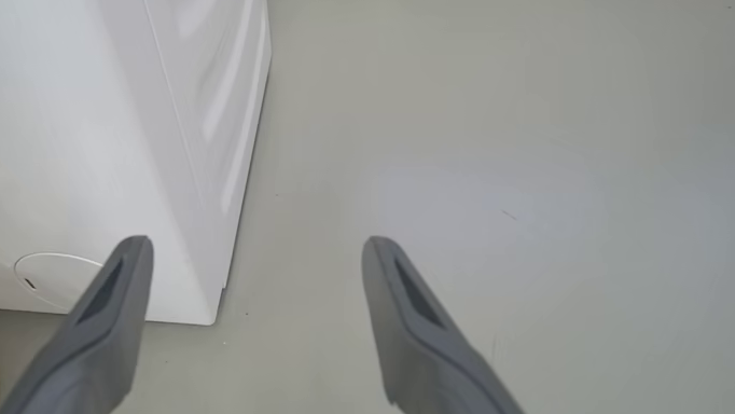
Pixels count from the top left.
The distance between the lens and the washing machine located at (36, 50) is 22 cm.
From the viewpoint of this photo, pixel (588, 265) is 51 cm away.
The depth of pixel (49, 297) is 41 cm.
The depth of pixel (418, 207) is 55 cm.
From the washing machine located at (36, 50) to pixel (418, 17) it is 62 cm.
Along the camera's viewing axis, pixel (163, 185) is 30 cm out.
